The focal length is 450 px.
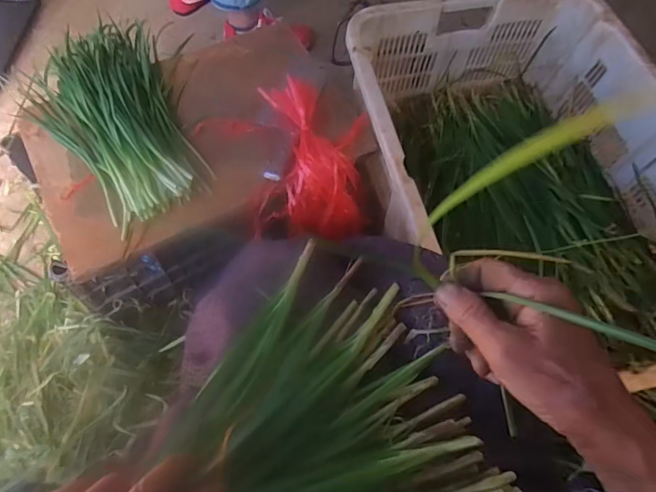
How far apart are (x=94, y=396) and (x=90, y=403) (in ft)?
0.033

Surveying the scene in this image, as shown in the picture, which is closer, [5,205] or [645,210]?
[645,210]

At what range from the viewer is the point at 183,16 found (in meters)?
1.306

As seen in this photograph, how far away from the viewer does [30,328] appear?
0.840 metres

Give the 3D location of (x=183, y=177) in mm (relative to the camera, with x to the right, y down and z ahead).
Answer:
(-216, -102, 662)

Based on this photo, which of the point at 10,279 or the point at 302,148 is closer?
the point at 302,148

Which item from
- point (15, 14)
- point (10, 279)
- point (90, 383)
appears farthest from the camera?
point (15, 14)

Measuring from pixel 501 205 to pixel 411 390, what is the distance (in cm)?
50.7

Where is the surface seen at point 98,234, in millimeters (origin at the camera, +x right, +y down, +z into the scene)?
(-345, -18, 662)

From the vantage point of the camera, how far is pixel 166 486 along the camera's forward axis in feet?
0.963

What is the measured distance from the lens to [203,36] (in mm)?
1308

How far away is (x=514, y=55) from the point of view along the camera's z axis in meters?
0.980

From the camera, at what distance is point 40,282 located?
2.990 ft

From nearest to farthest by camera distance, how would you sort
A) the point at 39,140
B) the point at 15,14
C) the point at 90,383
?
the point at 90,383
the point at 39,140
the point at 15,14

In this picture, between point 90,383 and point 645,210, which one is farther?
point 645,210

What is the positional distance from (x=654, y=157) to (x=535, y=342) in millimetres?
722

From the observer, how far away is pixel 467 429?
1.269ft

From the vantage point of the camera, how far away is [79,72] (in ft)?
2.436

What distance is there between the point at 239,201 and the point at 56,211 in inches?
11.28

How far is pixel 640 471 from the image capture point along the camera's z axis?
24.4 centimetres

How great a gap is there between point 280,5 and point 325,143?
886mm

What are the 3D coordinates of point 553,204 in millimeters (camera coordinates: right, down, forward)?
(375, -69, 776)

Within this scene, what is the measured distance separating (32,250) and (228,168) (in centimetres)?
56.0
